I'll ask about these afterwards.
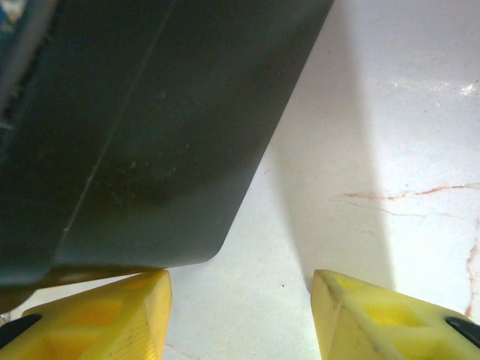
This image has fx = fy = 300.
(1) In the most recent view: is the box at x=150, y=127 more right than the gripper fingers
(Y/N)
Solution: N
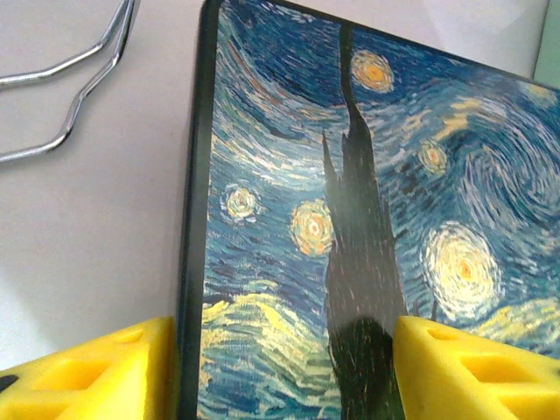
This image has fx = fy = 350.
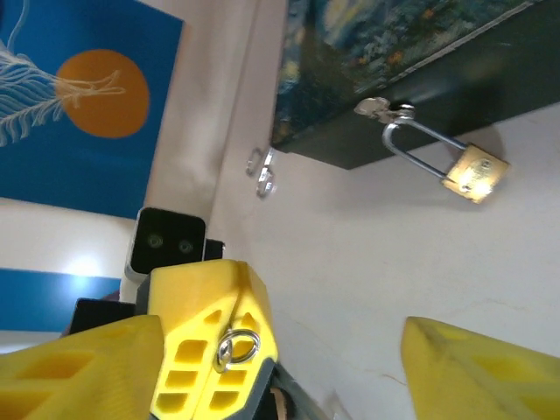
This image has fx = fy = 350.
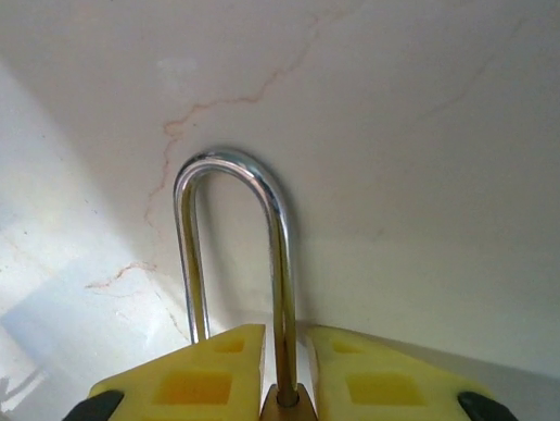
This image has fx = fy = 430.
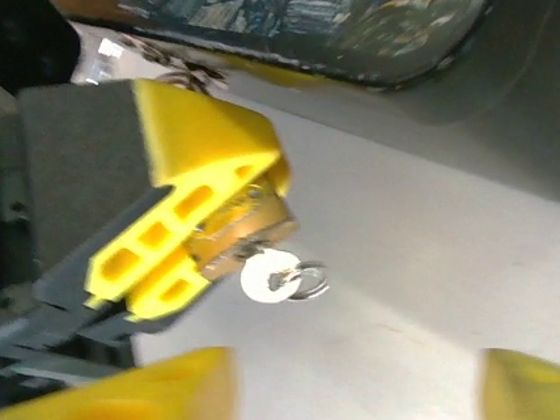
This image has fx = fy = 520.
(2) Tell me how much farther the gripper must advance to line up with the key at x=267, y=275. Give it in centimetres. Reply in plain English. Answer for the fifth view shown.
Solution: 5.0 cm in the pointing direction.
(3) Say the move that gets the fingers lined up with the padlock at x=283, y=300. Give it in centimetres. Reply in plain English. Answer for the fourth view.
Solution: Shift 0.1 cm left and 1.6 cm up.
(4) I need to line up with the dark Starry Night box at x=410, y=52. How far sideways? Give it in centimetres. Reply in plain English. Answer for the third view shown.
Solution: Close to 6.6 cm right.
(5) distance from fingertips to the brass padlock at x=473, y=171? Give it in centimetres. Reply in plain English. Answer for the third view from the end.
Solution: approx 17.0 cm
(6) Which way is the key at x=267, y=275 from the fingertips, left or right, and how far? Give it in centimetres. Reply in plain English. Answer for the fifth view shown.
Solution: Just about 2.5 cm left.
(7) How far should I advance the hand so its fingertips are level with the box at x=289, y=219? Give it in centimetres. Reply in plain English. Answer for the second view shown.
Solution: The box at x=289, y=219: 1.1 cm.
